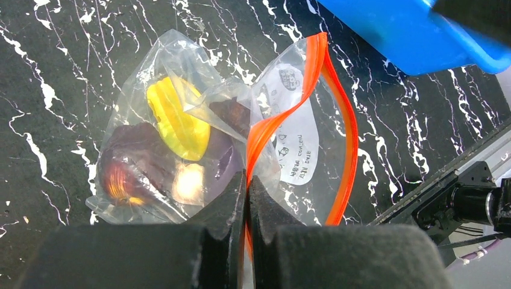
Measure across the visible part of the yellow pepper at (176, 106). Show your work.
True size ≈ 10.2 cm
Edges: (166, 77), (197, 160)
Size in the image = √((197 - 166)² + (160 - 77)²) = 89 px
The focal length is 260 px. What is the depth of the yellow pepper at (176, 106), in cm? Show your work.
Depth = focal length · true size / size in the image = 260 · 10.2 / 89 = 29.8 cm
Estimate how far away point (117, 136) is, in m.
0.289
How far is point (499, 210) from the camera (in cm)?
36.9
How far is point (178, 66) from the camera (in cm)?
31.5
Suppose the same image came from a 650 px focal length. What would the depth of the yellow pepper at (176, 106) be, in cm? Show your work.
Depth = focal length · true size / size in the image = 650 · 10.2 / 89 = 74.5 cm
